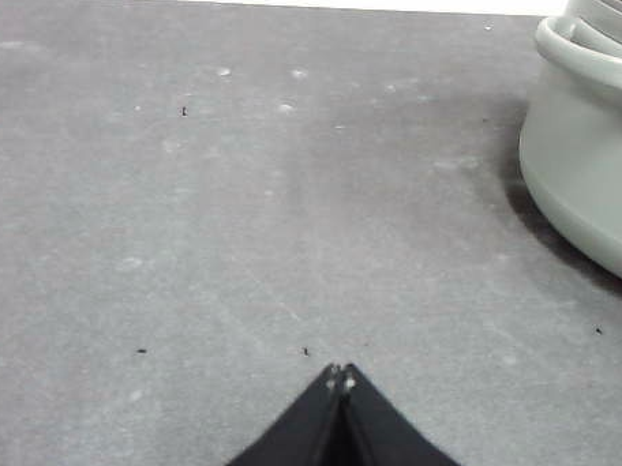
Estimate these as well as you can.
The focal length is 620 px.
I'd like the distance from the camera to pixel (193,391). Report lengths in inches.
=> Around 10.3 in.
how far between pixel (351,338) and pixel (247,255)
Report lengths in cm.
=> ~8.1 cm
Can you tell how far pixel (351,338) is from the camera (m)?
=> About 0.289 m.
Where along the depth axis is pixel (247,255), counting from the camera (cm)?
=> Approximately 33.7 cm.
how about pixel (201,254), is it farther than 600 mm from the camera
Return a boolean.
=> false
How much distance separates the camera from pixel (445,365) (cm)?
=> Roughly 27.7 cm.
